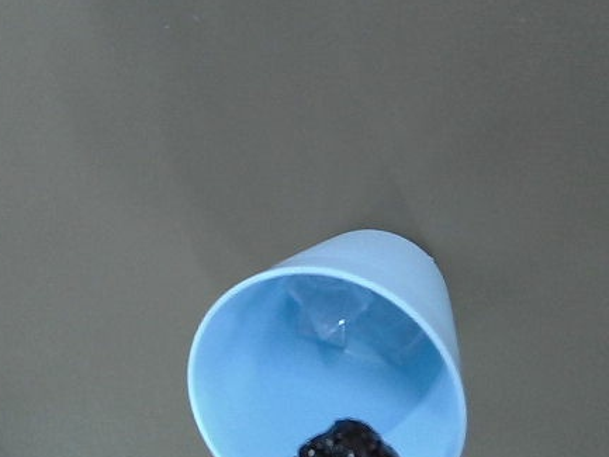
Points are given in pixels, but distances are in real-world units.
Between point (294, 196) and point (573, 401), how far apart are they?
12.6 centimetres

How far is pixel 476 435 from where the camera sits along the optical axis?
0.250 meters

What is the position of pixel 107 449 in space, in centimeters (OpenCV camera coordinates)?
(-9.3, 10.5, 30.8)

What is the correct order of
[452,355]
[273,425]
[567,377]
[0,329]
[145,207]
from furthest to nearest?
[0,329]
[145,207]
[567,377]
[273,425]
[452,355]

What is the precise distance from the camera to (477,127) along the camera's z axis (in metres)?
0.222

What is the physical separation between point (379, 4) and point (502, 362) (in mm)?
135

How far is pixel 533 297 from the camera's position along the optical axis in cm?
23.0

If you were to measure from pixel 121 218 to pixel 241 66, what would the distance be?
0.084 metres

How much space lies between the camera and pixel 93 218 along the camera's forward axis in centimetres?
27.8

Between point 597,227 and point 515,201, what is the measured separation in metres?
0.027

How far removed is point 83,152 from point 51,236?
4.4cm

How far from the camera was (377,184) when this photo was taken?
0.237 m

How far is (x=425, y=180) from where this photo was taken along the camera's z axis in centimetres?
23.2

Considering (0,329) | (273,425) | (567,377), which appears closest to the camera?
(273,425)

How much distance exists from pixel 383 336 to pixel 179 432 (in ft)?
0.372

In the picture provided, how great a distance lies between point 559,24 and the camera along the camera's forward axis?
0.207 m

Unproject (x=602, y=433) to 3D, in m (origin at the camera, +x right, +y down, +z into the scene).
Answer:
(0.107, 0.074, 0.235)

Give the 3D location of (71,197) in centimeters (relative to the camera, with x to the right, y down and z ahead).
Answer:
(-10.0, -1.3, 27.8)

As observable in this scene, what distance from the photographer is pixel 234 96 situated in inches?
9.67

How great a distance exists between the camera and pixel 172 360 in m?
0.284

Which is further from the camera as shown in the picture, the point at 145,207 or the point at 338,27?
the point at 145,207

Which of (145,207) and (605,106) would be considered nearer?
(605,106)

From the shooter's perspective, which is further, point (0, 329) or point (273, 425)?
point (0, 329)
